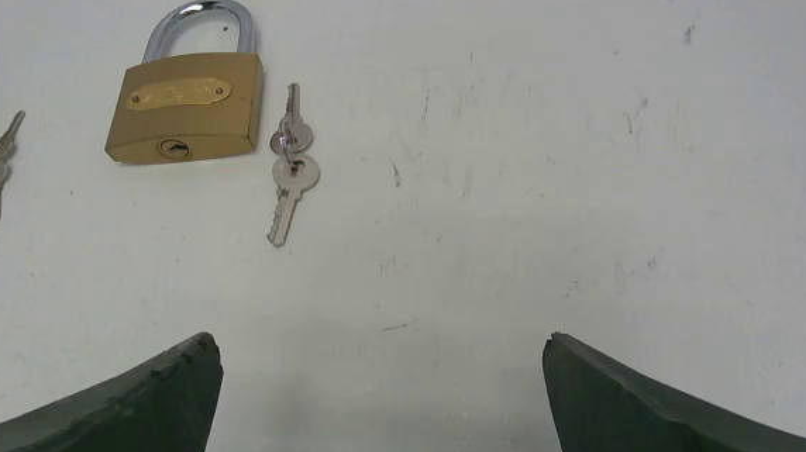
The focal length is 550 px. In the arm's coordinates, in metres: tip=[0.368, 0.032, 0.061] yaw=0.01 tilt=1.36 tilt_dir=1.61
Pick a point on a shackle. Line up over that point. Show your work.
Shackle: at (196, 9)
Going straight down, the gripper lands at: (401, 393)
Offset right in the image ≈ -0.109 m
Offset up in the image ≈ 0.213 m
Image right, in the arm's axes = (cos(yaw), sin(yaw)) = (cos(0.01), sin(0.01)) = (1.000, 0.010)
Image up, in the arm's axes = (-sin(yaw), cos(yaw)) = (-0.010, 1.000)
Move = offset right × image right + offset up × image up = -0.109 × (1.000, 0.010) + 0.213 × (-0.010, 1.000) = (-0.111, 0.212) m
Target = tip + move = (0.368, 0.032) + (-0.111, 0.212) = (0.257, 0.244) m
Length of the move = √((-0.111)² + 0.212²) = 0.239 m
Already lined up (within 0.02 m)? 0.239 ≥ 0.02, so no
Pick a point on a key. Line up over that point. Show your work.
Key: at (296, 178)
Going straight down, the gripper lands at: (401, 393)
Offset right in the image ≈ -0.044 m
Offset up in the image ≈ 0.095 m
Image right, in the arm's axes = (cos(yaw), sin(yaw)) = (cos(0.01), sin(0.01)) = (1.000, 0.010)
Image up, in the arm's axes = (-sin(yaw), cos(yaw)) = (-0.010, 1.000)
Move = offset right × image right + offset up × image up = -0.044 × (1.000, 0.010) + 0.095 × (-0.010, 1.000) = (-0.045, 0.095) m
Target = tip + move = (0.368, 0.032) + (-0.045, 0.095) = (0.323, 0.127) m
Length of the move = √((-0.045)² + 0.095²) = 0.105 m
Already lined up (within 0.02 m)? 0.105 ≥ 0.02, so no
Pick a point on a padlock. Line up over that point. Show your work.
Padlock: at (186, 107)
Going straight down, the gripper lands at: (401, 393)
Offset right in the image ≈ -0.092 m
Offset up in the image ≈ 0.126 m
Image right, in the arm's axes = (cos(yaw), sin(yaw)) = (cos(0.01), sin(0.01)) = (1.000, 0.010)
Image up, in the arm's axes = (-sin(yaw), cos(yaw)) = (-0.010, 1.000)
Move = offset right × image right + offset up × image up = -0.092 × (1.000, 0.010) + 0.126 × (-0.010, 1.000) = (-0.093, 0.125) m
Target = tip + move = (0.368, 0.032) + (-0.093, 0.125) = (0.275, 0.157) m
Length of the move = √((-0.093)² + 0.125²) = 0.156 m
Already lined up (within 0.02 m)? 0.156 ≥ 0.02, so no
